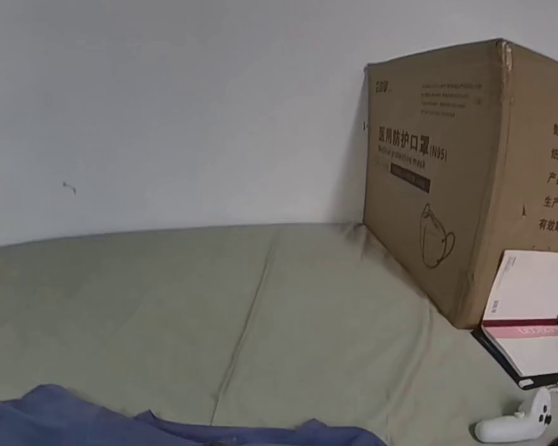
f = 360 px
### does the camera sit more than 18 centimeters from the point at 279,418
Yes.

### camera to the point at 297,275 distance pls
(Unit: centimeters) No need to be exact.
78 centimeters.

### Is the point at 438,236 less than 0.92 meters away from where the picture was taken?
Yes.

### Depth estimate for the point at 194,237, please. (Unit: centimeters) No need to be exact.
Looks like 99 centimeters.

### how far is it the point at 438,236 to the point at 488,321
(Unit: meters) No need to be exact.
0.19 meters

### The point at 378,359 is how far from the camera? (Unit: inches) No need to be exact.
About 20 inches from the camera.

